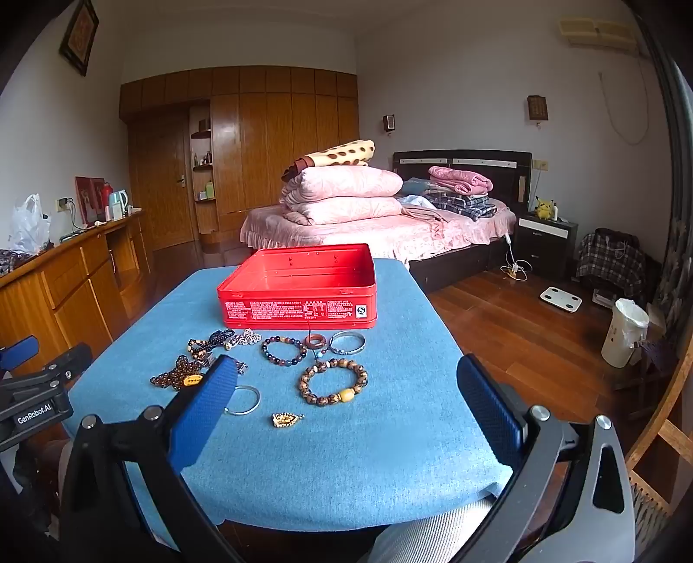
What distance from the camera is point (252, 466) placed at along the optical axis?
184 mm

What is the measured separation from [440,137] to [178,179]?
3602mm

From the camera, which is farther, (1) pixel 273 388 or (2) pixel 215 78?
(2) pixel 215 78

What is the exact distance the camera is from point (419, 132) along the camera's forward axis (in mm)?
2852

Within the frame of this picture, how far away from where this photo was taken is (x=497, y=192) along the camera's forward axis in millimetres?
2185

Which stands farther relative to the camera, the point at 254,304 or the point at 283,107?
the point at 283,107

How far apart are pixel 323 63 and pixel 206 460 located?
462.8 centimetres

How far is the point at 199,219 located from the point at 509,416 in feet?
13.037

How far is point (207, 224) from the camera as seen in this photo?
3316mm

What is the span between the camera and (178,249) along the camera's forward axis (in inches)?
129.88

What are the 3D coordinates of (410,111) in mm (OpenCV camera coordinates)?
(811, -2236, 2848)

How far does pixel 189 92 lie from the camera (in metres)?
2.344

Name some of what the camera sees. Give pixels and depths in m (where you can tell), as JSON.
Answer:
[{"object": "scale", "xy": [561, 298], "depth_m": 1.378}, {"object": "dark bead bracelet", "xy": [283, 350]}, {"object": "bed", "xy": [389, 224], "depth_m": 1.404}, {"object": "yellow bead", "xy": [347, 395], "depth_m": 0.259}, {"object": "small gold pendant", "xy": [286, 419], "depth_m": 0.235}, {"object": "open red tin box", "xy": [299, 310], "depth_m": 0.380}]

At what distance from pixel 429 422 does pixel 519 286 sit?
1.827 m

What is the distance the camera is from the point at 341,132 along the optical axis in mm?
3659

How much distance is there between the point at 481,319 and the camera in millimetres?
1314

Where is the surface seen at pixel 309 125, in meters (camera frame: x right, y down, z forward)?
(-0.553, -2.327, 3.384)

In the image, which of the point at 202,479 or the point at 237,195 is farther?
the point at 237,195
